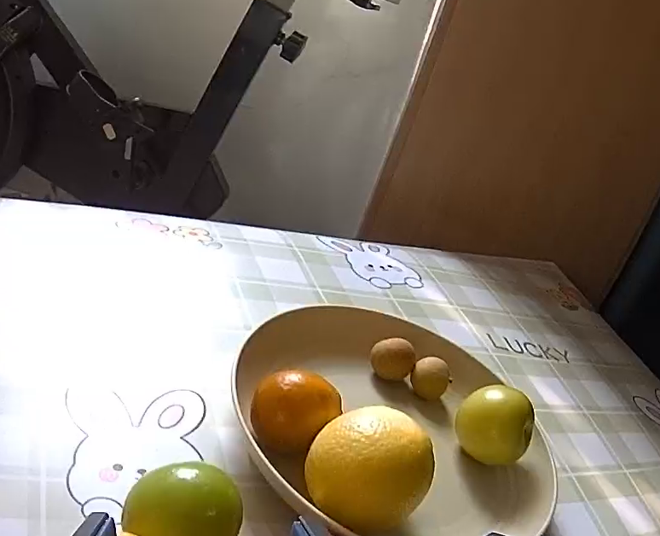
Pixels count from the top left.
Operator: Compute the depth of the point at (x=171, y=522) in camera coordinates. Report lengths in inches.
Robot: 8.4
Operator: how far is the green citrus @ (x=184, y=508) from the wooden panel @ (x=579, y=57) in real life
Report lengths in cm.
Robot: 62.0
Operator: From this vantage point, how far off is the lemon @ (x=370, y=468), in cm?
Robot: 25.8
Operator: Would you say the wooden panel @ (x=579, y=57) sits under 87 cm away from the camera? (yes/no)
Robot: yes
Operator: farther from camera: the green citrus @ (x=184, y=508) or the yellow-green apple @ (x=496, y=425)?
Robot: yellow-green apple
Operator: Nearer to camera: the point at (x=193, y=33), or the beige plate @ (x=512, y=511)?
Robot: beige plate @ (x=512, y=511)
